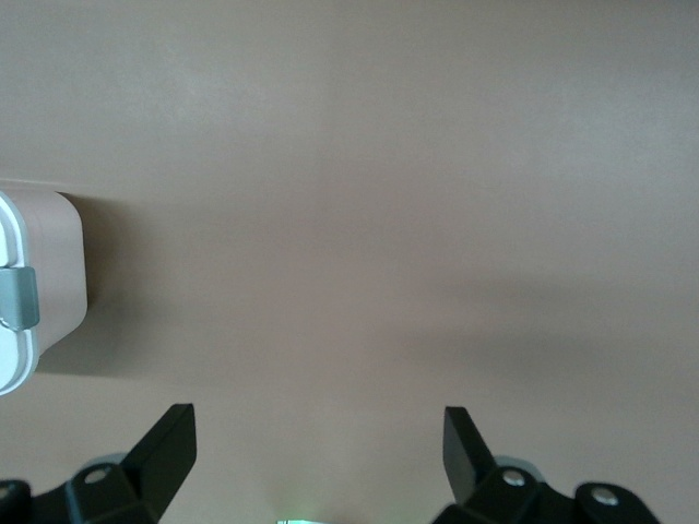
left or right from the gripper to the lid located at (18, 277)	left
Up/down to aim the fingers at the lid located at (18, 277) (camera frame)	up
